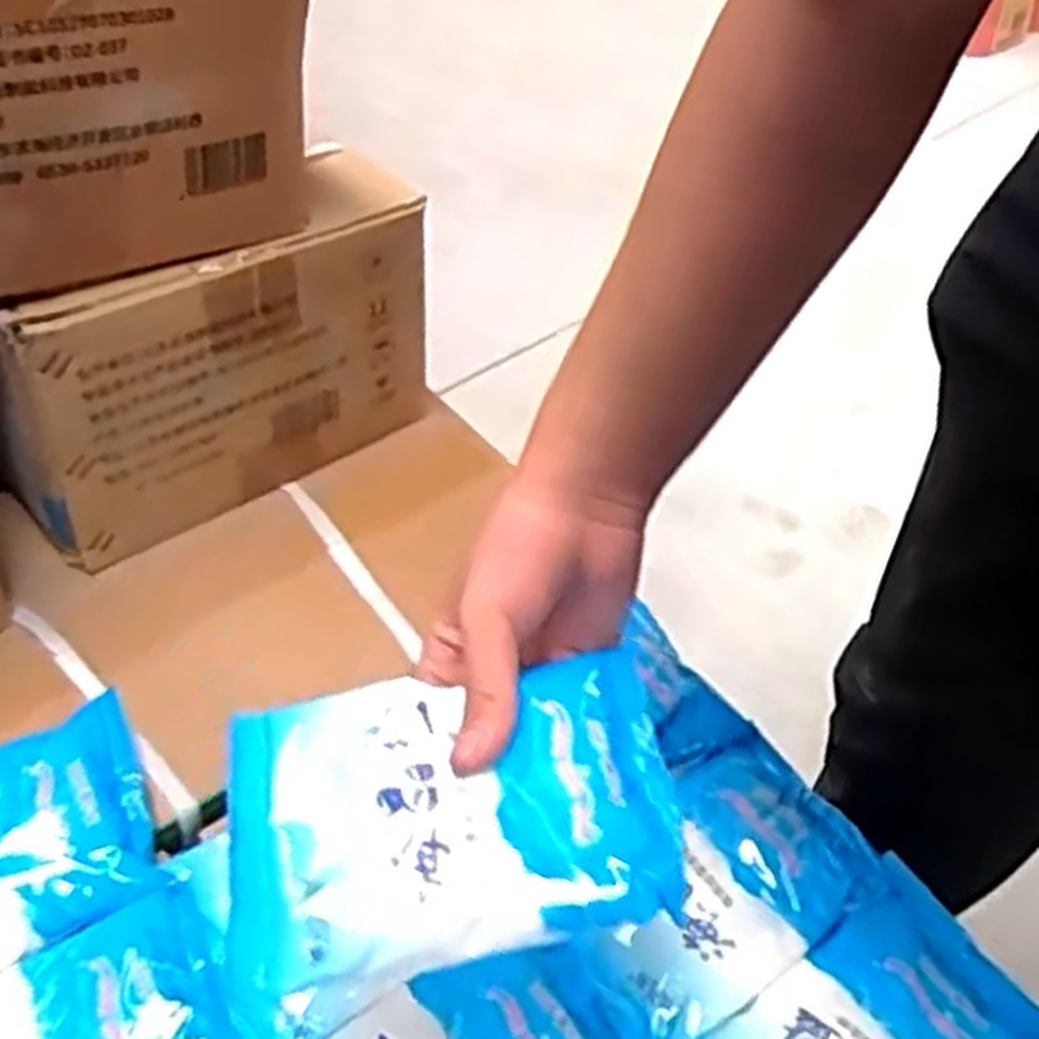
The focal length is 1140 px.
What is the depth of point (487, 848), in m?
0.416
